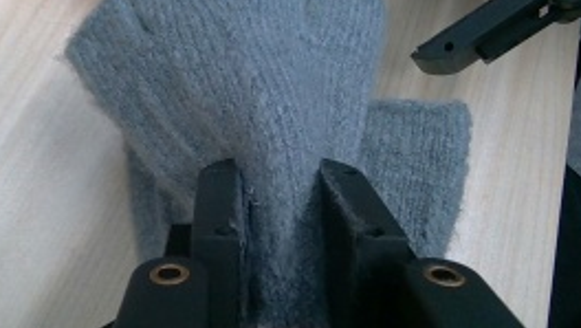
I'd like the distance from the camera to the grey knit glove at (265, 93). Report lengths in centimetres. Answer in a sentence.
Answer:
The depth is 10.3 cm.
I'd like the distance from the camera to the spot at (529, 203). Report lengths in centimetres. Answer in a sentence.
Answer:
The depth is 20.1 cm.
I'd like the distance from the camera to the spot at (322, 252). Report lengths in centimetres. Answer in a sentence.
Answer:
The depth is 9.6 cm.
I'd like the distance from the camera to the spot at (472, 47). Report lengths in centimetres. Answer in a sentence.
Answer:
The depth is 16.5 cm.
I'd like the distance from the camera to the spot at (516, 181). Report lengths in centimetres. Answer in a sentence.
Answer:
The depth is 20.4 cm.
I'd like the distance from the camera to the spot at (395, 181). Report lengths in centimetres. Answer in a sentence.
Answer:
The depth is 11.6 cm.
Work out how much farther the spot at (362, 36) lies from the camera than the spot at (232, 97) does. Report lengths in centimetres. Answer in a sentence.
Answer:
The spot at (362, 36) is 3.0 cm farther back.
